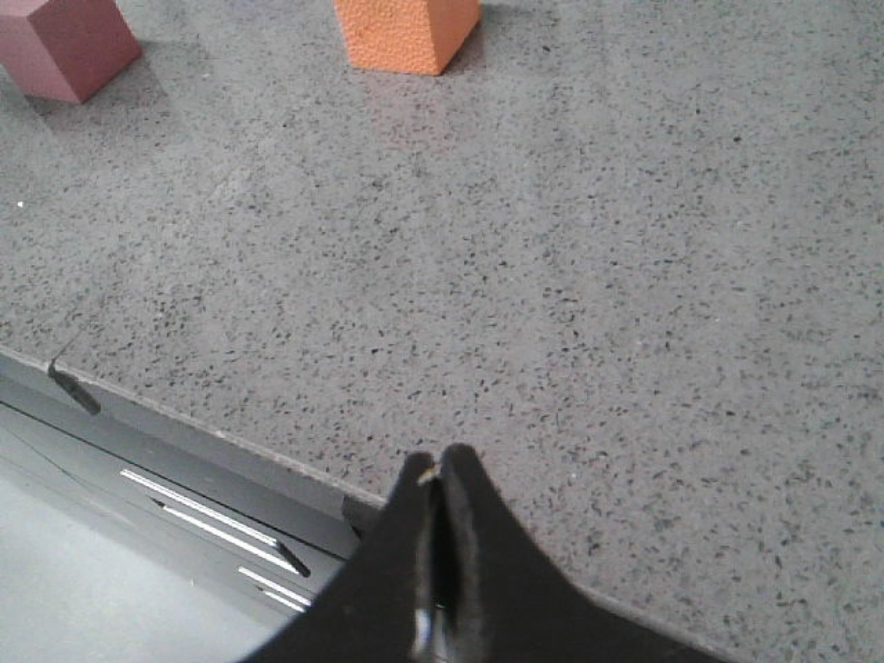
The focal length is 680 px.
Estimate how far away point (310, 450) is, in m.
0.25
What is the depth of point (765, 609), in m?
0.19
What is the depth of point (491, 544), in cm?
8.2
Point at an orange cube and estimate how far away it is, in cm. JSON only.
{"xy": [404, 31], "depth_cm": 37.4}
